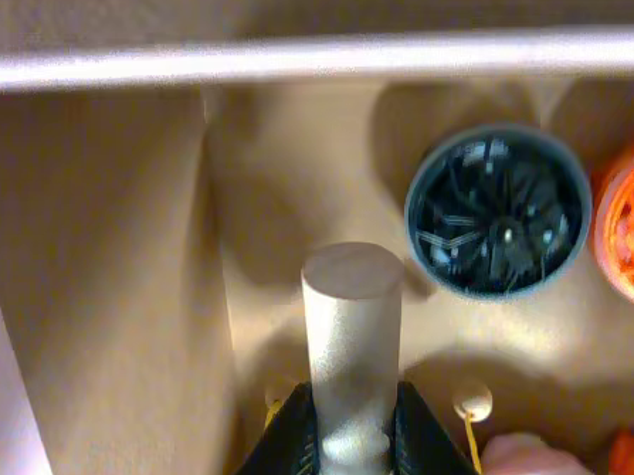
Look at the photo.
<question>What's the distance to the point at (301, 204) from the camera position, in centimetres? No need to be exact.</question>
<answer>Roughly 16 cm.</answer>
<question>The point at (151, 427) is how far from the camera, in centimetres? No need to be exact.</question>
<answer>Roughly 13 cm.</answer>
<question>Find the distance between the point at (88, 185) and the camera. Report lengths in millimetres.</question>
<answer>Roughly 104 mm.</answer>
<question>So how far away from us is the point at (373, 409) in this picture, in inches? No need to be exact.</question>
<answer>Roughly 3 in.</answer>
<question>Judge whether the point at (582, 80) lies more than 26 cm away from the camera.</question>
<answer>Nope.</answer>
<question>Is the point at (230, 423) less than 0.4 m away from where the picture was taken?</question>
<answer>Yep.</answer>
